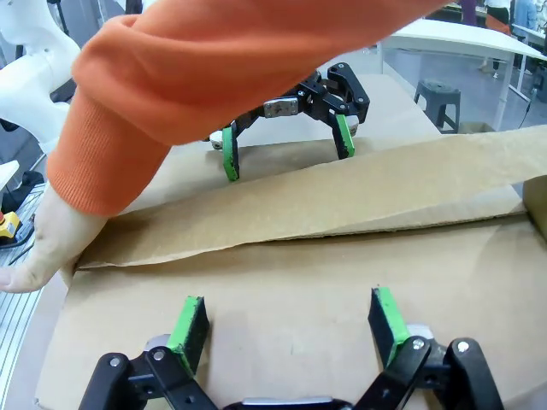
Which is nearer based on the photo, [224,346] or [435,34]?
[224,346]

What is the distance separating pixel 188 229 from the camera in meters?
0.210

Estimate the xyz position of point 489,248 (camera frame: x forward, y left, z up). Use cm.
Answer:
(15.9, -13.3, -2.2)

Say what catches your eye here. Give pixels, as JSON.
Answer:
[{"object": "strip", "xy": [342, 201]}]

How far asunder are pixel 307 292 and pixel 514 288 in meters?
0.122

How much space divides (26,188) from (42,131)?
78.1cm

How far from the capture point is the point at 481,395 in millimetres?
66

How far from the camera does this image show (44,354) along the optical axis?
248mm

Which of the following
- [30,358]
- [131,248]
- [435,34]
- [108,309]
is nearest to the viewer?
[108,309]

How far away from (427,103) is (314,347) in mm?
2018

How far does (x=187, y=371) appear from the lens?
10.2 cm

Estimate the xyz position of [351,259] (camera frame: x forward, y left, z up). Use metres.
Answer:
(0.170, -0.043, -0.026)

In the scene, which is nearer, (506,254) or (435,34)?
(506,254)

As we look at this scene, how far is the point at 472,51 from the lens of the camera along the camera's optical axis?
1.114 metres

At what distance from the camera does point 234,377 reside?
0.414 ft

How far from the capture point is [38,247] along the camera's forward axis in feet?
0.544

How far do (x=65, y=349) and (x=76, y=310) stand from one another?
2.8cm

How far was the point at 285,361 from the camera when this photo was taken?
0.426 feet
